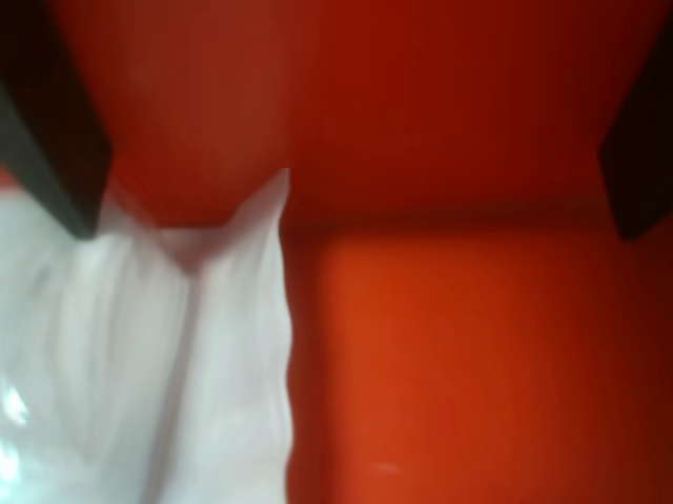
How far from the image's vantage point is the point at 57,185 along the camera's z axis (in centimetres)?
9.3

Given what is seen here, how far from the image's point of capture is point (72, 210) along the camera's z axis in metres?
0.098

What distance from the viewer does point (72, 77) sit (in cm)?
9.5

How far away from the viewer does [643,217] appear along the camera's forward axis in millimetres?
101

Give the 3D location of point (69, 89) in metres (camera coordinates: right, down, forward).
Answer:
(-0.039, -0.023, 0.095)

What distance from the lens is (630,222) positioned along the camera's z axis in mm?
104

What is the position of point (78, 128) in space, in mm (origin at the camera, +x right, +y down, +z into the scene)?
(-39, -18, 97)

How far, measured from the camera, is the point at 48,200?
96 millimetres

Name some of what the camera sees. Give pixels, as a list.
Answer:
- white bandage pouch (147, 358)

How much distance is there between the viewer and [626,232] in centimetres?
10.6

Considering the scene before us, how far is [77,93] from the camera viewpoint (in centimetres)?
9.7
